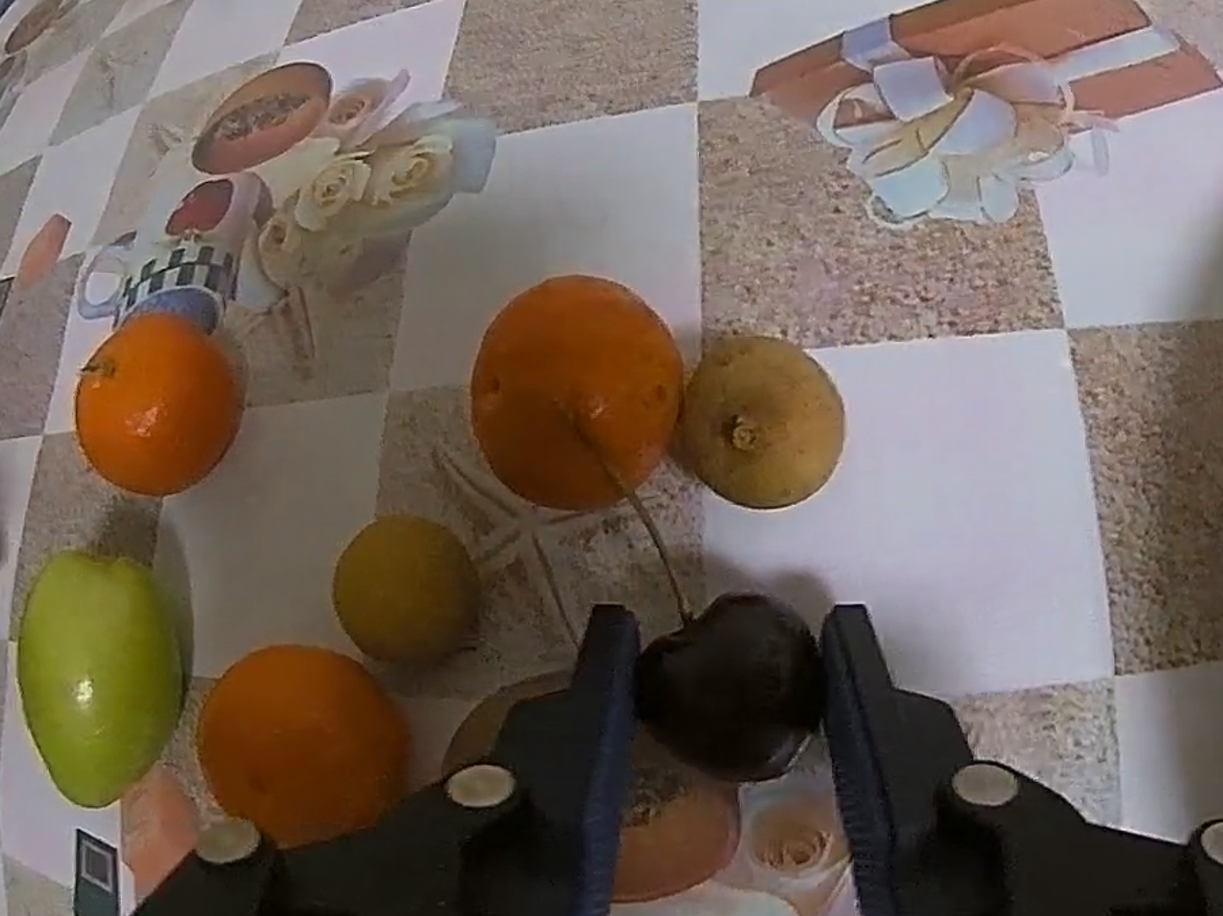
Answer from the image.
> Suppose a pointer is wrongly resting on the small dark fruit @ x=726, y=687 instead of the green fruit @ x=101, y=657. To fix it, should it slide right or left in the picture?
left
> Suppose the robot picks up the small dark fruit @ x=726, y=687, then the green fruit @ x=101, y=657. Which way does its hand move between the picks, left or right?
left
